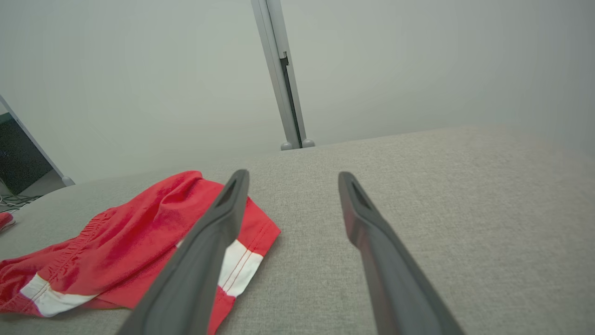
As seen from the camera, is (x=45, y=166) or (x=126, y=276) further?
(x=45, y=166)

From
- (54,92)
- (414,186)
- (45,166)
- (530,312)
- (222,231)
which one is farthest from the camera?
(45,166)

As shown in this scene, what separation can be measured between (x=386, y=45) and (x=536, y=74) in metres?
0.386

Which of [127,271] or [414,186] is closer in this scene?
[127,271]

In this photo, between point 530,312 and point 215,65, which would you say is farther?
point 215,65

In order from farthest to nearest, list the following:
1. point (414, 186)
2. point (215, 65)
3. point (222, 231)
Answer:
point (215, 65) > point (414, 186) > point (222, 231)

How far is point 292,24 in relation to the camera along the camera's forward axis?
557 mm

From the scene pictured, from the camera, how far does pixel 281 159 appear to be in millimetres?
403

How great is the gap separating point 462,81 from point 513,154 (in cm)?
37.9

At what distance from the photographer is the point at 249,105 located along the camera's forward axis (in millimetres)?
680

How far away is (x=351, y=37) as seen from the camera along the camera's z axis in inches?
21.88

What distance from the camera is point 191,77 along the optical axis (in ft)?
2.141

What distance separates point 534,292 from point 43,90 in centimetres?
122.7

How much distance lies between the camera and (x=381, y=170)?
30.9cm

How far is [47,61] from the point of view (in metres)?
0.668

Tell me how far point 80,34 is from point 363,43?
2.597 ft

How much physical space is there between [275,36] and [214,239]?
621 mm

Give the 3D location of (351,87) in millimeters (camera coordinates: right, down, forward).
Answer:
(150, -215, 620)

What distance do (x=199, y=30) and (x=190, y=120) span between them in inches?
10.44

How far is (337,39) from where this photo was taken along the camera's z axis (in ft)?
1.846

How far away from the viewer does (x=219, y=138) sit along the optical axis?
29.56 inches

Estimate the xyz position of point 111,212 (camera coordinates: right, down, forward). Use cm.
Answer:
(-21.9, 5.5, 26.4)

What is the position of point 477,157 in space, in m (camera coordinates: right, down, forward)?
(0.241, -0.012, 0.297)
